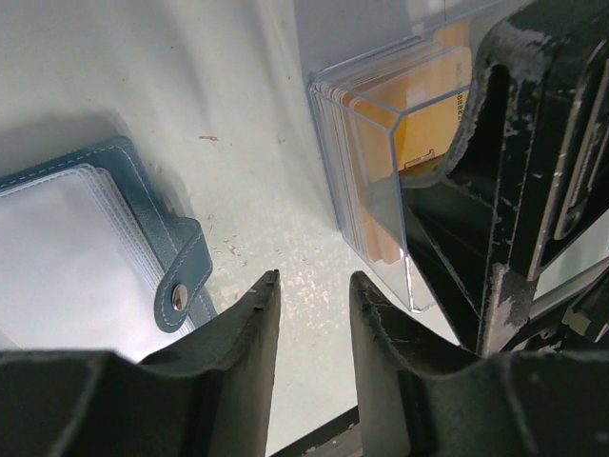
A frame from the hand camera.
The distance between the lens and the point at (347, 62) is 17.2 centimetres.
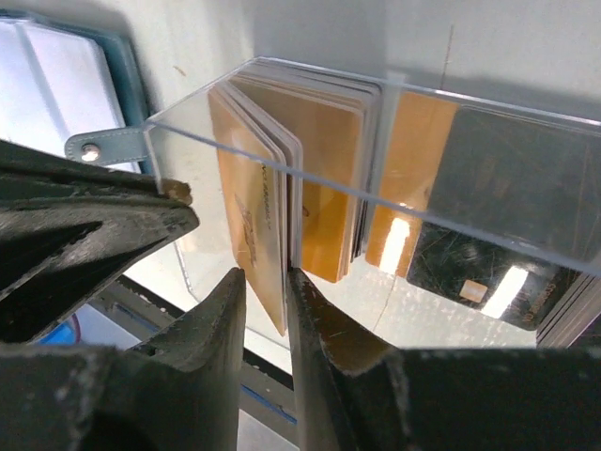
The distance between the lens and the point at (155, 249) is 15.1 centimetres.
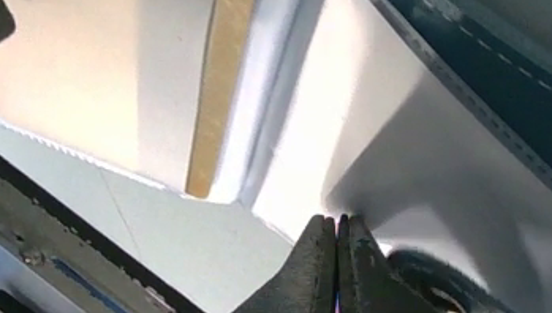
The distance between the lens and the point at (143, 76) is 13.1 centimetres.
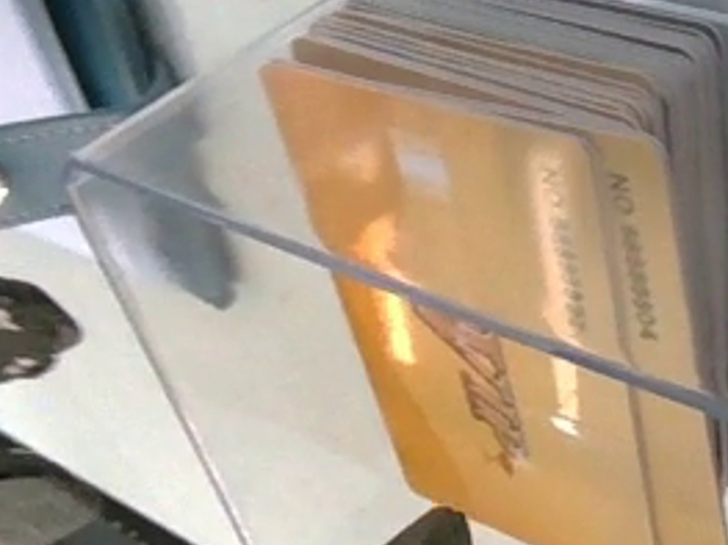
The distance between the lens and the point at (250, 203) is 16.8 centimetres.
